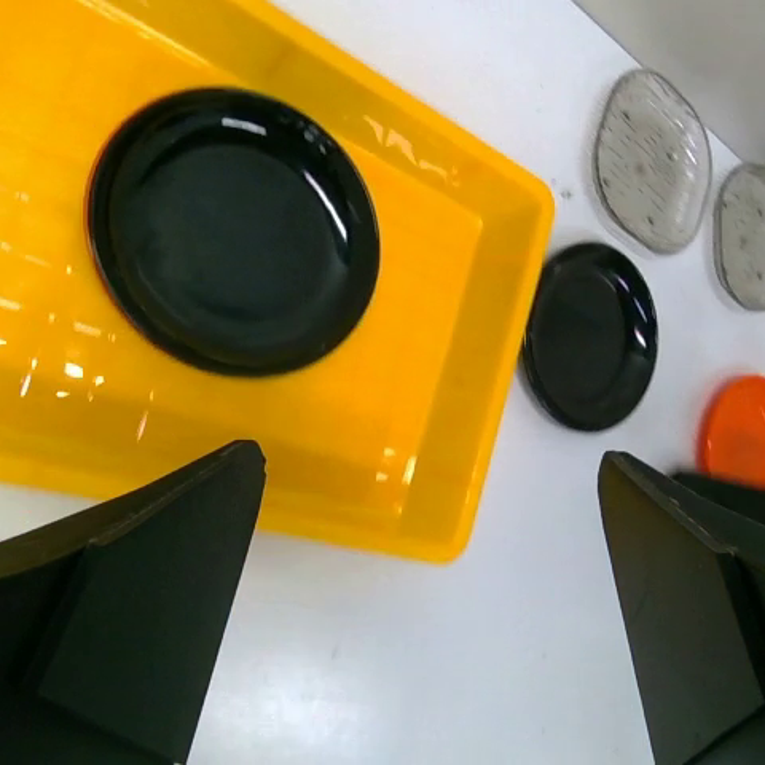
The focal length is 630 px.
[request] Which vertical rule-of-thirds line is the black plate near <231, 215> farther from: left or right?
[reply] Right.
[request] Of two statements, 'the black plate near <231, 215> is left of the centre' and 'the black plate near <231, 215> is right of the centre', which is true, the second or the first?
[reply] The first.
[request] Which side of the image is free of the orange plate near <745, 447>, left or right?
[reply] Left.
